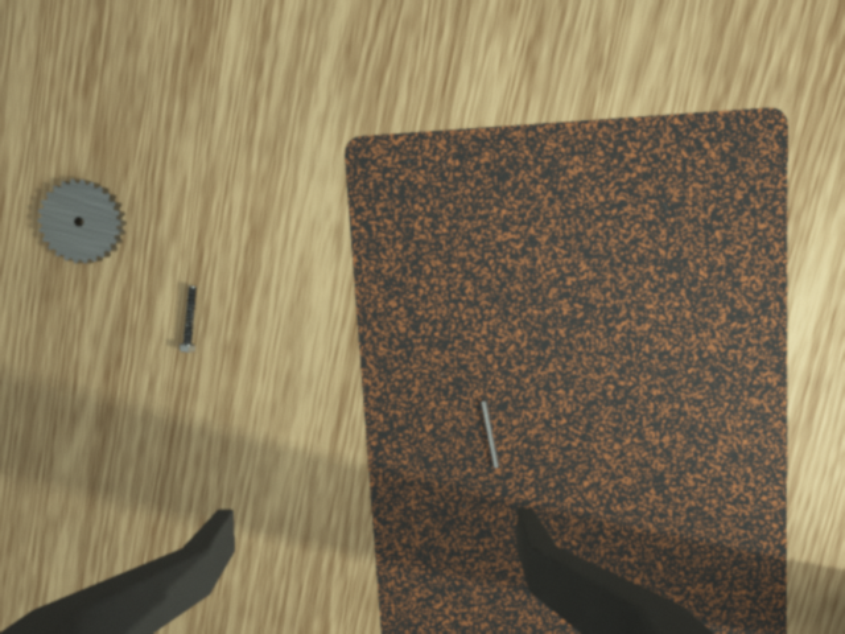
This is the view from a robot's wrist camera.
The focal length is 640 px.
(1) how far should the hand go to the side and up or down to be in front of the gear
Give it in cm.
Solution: left by 20.9, up by 7.8
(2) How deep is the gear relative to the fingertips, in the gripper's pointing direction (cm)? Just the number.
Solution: 27.0
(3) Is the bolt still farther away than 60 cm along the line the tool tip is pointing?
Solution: no
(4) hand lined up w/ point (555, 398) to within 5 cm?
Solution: no
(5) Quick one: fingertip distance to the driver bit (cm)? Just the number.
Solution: 27.7
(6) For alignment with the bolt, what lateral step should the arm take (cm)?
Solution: left by 13.7
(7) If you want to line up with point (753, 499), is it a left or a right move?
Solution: right
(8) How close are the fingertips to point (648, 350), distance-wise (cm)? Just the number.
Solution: 30.9
